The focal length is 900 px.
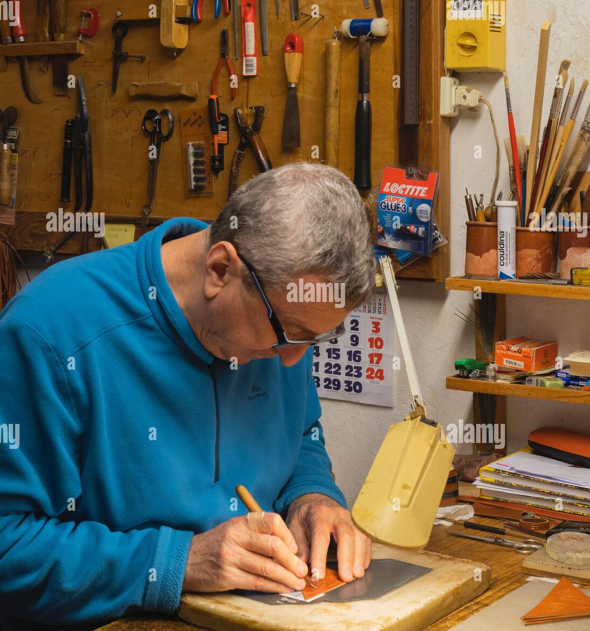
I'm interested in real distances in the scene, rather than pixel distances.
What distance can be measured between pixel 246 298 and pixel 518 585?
719 mm

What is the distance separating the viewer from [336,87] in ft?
8.28

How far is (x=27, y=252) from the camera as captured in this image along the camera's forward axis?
326cm

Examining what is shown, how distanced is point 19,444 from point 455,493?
43.3 inches

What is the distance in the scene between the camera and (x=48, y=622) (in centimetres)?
147

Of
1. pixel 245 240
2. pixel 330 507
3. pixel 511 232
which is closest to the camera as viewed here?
pixel 245 240

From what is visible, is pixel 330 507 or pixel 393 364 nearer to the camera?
pixel 330 507

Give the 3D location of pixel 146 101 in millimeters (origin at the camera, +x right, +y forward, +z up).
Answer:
(-478, 2917, 691)

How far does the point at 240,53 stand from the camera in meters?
2.70

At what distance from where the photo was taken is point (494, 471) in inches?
81.1

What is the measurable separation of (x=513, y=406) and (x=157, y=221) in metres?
1.28

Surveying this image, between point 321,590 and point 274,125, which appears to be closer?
point 321,590

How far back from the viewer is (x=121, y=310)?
150 cm

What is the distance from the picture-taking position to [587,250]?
6.88 feet

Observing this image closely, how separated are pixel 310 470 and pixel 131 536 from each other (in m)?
0.50

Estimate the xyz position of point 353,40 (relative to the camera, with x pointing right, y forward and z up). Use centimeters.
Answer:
(16, 251, 77)

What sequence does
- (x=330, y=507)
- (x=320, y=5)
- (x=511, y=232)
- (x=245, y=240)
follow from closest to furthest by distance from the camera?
1. (x=245, y=240)
2. (x=330, y=507)
3. (x=511, y=232)
4. (x=320, y=5)

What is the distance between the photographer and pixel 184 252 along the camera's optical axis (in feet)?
5.06

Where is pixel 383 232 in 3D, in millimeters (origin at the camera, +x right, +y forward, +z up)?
(241, 2449, 225)

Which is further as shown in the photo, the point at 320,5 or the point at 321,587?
the point at 320,5

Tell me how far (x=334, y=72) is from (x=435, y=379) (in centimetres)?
90

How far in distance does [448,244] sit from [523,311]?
0.89 feet

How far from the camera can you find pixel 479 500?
6.74 feet
